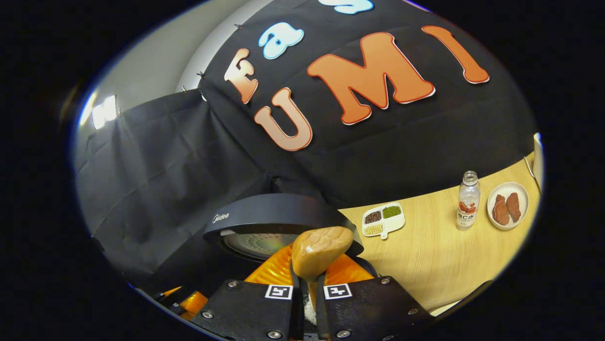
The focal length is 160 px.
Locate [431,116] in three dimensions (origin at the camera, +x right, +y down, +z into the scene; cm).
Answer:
(44.8, -21.7, 38.2)

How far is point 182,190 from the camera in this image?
2.154 ft

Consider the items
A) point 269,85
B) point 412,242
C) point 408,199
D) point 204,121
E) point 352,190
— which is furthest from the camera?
point 204,121

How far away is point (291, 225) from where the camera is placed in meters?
0.13

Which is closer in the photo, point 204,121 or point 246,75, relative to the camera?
point 246,75

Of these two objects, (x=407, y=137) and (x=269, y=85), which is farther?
(x=269, y=85)

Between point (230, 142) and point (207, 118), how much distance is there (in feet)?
1.03

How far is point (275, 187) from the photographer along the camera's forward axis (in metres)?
1.11

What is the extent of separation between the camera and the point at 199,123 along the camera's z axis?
0.94 meters

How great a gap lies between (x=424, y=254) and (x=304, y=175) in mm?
761

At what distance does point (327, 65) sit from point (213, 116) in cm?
93.7

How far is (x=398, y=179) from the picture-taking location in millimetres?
600

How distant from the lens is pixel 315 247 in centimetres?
8.3

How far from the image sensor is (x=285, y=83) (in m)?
0.61

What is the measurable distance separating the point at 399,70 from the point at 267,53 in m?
0.58

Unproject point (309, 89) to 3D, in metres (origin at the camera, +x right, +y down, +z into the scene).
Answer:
(0.027, -0.378, 0.577)

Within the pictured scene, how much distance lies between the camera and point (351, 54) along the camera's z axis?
1.308 feet

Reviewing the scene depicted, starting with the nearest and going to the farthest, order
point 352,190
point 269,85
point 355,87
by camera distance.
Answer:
point 355,87 → point 269,85 → point 352,190

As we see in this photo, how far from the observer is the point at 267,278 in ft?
0.25

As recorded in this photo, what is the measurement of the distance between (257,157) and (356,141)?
672 mm

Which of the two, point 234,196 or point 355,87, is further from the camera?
point 234,196

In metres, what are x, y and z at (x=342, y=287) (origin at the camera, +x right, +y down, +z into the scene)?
(0.022, 0.073, 0.062)

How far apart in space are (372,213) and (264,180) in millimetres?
748
